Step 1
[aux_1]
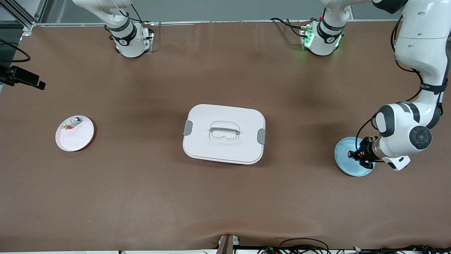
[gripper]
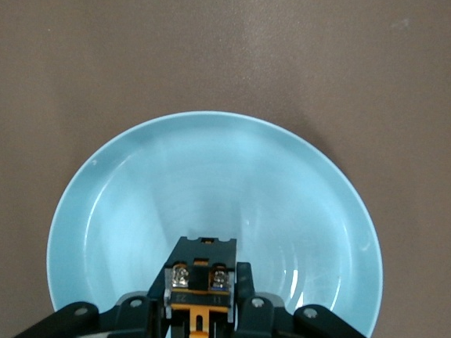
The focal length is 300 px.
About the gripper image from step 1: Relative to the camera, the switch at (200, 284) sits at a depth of 0.12 metres.
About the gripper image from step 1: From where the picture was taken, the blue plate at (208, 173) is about 0.17 metres away.
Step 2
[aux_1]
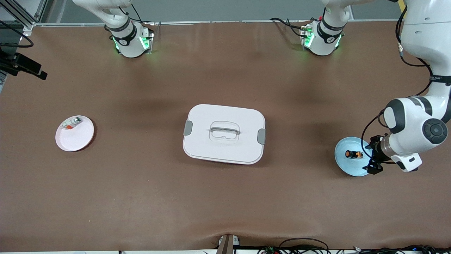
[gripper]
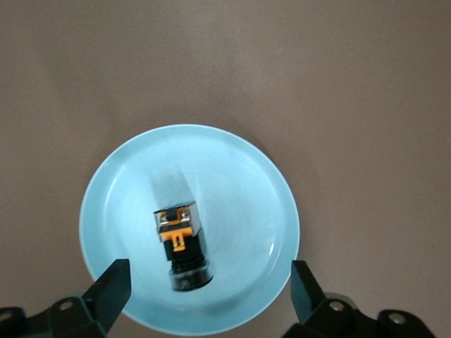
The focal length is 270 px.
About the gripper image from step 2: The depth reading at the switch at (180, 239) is 0.21 metres.
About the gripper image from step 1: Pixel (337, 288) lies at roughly 0.17 metres from the camera.
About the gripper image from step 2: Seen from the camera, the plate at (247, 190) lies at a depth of 0.24 metres.
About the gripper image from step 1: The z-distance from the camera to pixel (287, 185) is 0.17 metres.
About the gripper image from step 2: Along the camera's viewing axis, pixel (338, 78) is 0.23 metres out.
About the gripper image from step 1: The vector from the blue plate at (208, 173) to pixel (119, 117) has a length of 0.06 metres.
